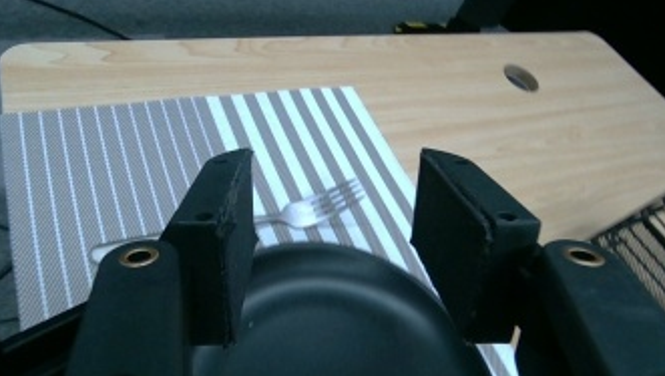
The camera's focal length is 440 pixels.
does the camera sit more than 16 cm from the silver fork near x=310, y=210 yes
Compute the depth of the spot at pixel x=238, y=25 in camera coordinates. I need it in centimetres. about 151.1 cm
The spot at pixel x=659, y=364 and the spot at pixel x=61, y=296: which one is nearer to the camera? the spot at pixel x=659, y=364
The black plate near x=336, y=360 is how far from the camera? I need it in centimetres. about 27.4 cm
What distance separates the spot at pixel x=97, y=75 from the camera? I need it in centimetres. about 35.4 cm
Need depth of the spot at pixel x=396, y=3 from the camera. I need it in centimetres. about 192.7 cm
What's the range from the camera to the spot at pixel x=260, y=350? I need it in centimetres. about 26.2 cm
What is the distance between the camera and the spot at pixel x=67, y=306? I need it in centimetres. about 24.6 cm
